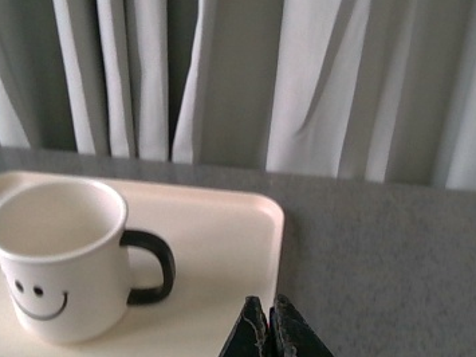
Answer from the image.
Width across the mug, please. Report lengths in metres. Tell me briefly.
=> Looks like 0.097 meters.
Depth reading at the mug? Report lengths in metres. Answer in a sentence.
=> That's 0.344 meters.
